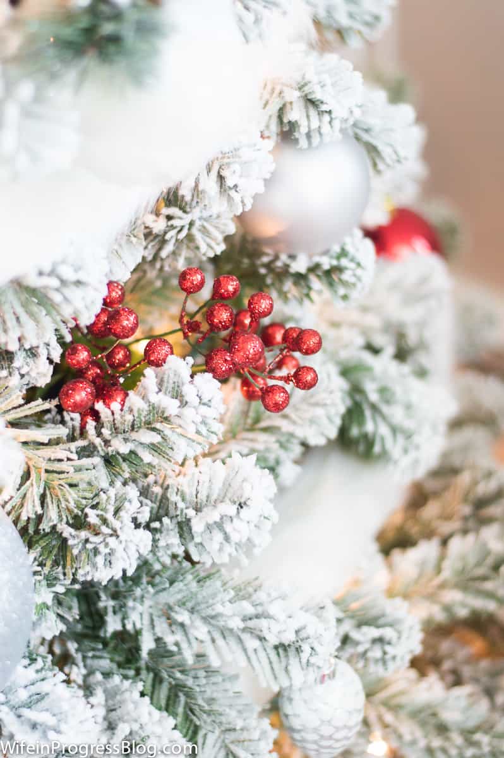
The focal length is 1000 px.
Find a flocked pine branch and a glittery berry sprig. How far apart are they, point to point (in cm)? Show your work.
Flocked pine branch: at (218, 621), depth ≈ 49.3 cm
Glittery berry sprig: at (249, 342), depth ≈ 50.2 cm
Difference across the image ≈ 13.8 cm
Depth difference = 50.2 - 49.3 = 0.9 cm
Straight-line distance = √(difference across the image² + depth difference²) = √(13.8² + 0.9²) = 13.8 cm
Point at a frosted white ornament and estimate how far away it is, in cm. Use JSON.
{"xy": [311, 197], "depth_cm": 51.5}
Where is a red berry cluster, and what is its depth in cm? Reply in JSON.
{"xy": [216, 360], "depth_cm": 50.2}
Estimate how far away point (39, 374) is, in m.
0.463
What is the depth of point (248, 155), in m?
0.465
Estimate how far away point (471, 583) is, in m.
0.639
